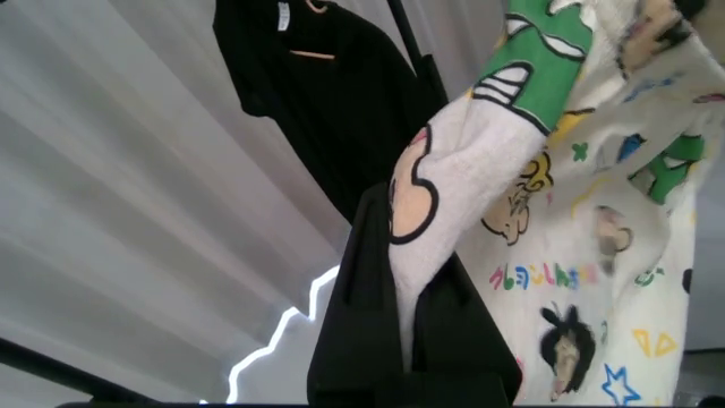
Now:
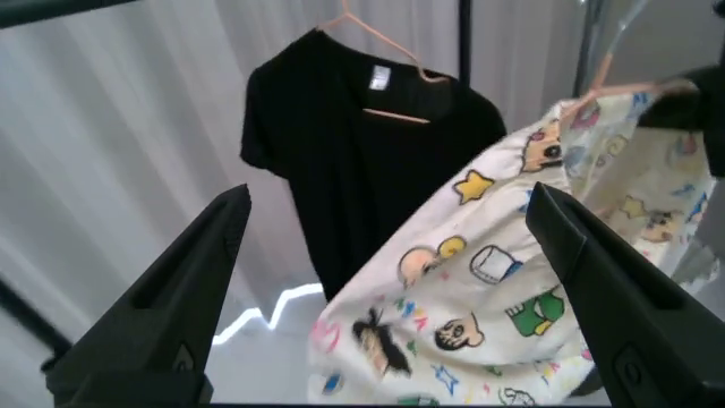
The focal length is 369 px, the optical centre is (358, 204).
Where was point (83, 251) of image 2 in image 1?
[103, 308]
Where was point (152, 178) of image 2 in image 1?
[139, 215]
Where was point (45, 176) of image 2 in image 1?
[35, 248]
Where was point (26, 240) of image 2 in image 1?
[44, 316]
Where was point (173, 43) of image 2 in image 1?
[102, 72]
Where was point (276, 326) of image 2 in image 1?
[316, 316]
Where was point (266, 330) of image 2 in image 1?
[307, 322]
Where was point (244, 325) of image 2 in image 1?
[286, 325]
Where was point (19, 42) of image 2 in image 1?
out of view
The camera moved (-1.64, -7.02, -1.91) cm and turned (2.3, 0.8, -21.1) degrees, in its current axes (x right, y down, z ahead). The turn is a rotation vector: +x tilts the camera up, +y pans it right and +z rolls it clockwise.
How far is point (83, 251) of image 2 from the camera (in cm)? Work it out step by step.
In image 1: (103, 308)
Lens distortion: small
Without the rotation = (103, 308) rotated by (-2.3, -0.8, 21.1) degrees = (70, 223)
Shift in y = 223 - 251 = -28 px
Pixels from centre = 223 - 204 = 19 px
Depth = (focal length * move down - pixels from centre * move ahead) / shift = (369 * (-7.02) - 19 * (-1.91)) / (-28) = (-2590.38 - (-36.29)) / (-28) = -2554.09 / (-28) = 91.2 cm
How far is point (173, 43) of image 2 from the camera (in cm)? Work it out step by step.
In image 1: (102, 72)
Lens distortion: small
Without the rotation = (102, 72) rotated by (-2.3, -0.8, 21.1) degrees = (161, 4)
Shift in y = 4 - 43 = -39 px
Pixels from centre = 4 - 204 = -200 px
Depth = (focal length * move down - pixels from centre * move ahead) / shift = (369 * (-7.02) - (-200) * (-1.91)) / (-39) = (-2590.38 - 382) / (-39) = -2972.38 / (-39) = 76.2 cm
